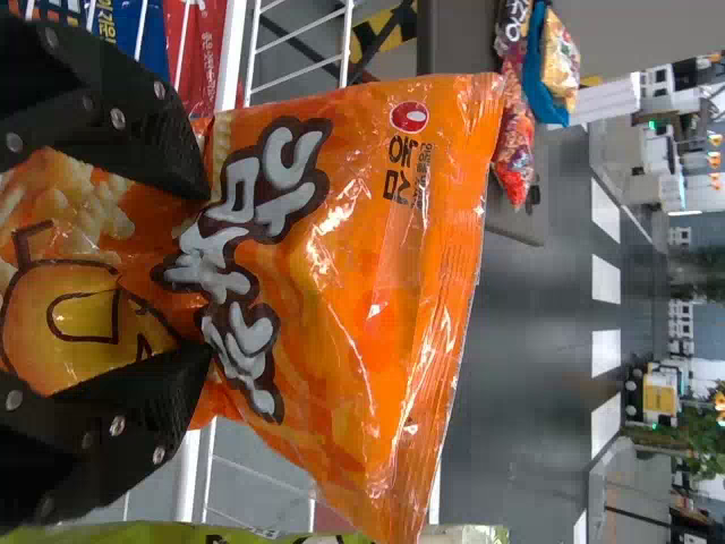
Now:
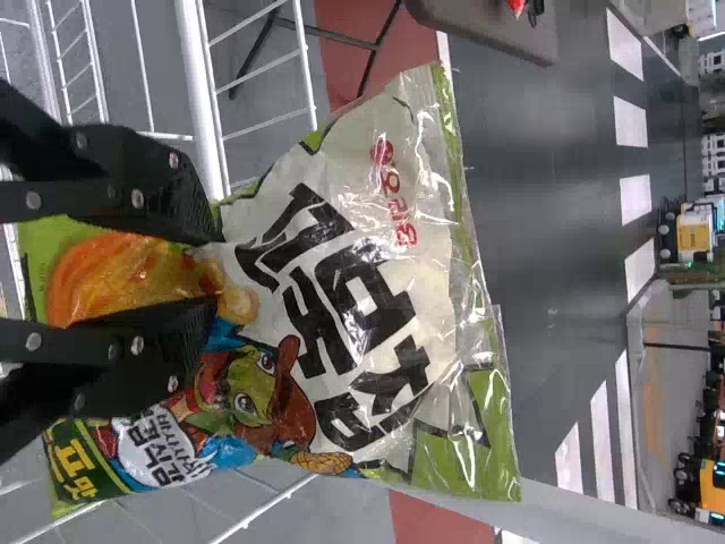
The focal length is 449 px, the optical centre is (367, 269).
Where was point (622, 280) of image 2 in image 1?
[587, 434]
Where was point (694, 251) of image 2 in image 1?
[659, 413]
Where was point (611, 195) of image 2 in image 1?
[583, 345]
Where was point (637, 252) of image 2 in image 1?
[604, 405]
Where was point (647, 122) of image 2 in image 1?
[620, 281]
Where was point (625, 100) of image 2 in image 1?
[602, 258]
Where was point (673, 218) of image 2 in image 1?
[640, 375]
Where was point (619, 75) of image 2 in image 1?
[598, 235]
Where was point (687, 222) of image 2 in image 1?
[653, 382]
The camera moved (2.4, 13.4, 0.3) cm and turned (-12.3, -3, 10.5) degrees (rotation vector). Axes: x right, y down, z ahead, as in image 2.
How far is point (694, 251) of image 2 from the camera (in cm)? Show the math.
Match in image 1: (659, 413)
Lens distortion: small
Corrected for the turn = (659, 413) rotated by (12.3, 3, -10.5) degrees = (696, 259)
Parallax in y = 259 - 251 = 8 px, too small to triangulate
Estimated depth ~ 635.7 cm
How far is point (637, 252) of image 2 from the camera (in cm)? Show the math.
Match in image 1: (604, 405)
Lens distortion: small
Corrected for the turn = (604, 405) rotated by (12.3, 3, -10.5) degrees = (639, 261)
Parallax in y = 261 - 252 = 9 px, too small to triangulate
Estimated depth ~ 549.7 cm
